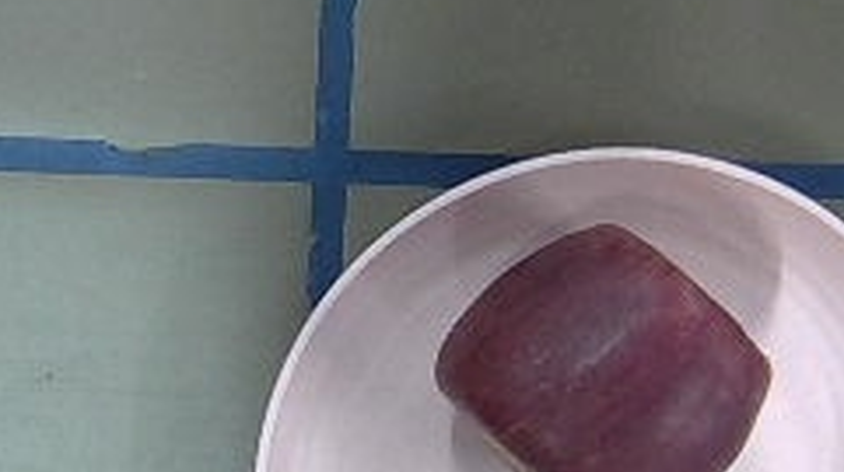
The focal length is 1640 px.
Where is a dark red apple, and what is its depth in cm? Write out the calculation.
Position in the image: (597, 361)
Edges: (520, 466), (699, 288)
Size in the image = sqrt((699 - 520)^2 + (466 - 288)^2) = 252 px
Physical size ≈ 6.2 cm
Depth = focal length * physical size / size in the image = 1640 * 6.2 / 252 = 40.3 cm
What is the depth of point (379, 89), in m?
0.464
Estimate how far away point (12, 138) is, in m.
0.467
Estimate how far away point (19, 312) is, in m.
0.476
